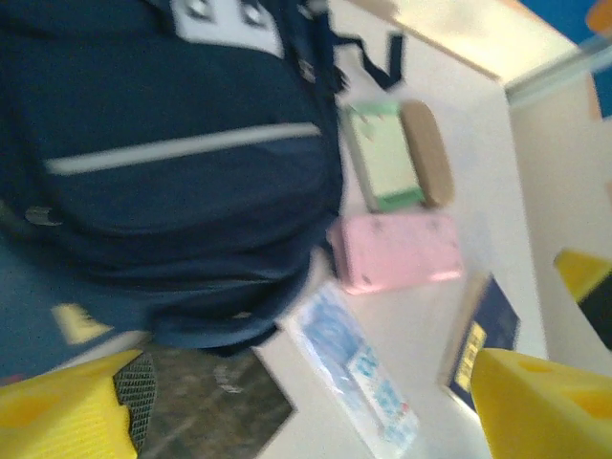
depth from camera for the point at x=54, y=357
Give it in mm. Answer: 267 millimetres
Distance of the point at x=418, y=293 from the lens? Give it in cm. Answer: 50.1 centimetres
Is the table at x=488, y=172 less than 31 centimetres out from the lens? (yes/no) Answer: no
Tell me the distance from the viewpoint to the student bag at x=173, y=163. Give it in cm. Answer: 28.0 centimetres
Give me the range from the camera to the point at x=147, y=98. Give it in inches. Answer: 11.2 inches
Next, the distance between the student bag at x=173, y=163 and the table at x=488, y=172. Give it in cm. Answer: 56.9 centimetres
